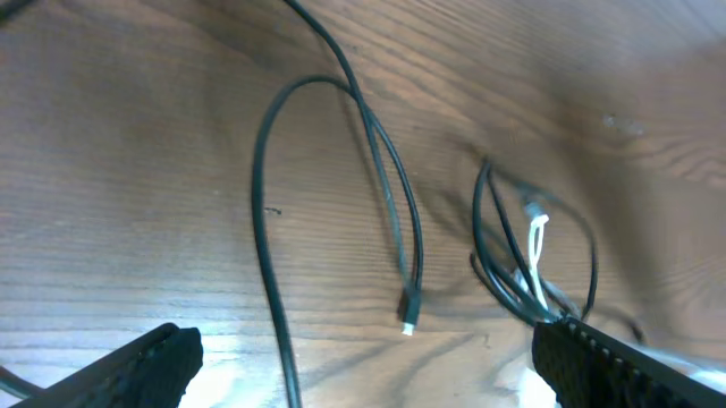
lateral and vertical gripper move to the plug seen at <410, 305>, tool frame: 0.03 m to the right, 0.12 m down
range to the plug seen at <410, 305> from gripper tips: 0.19 m
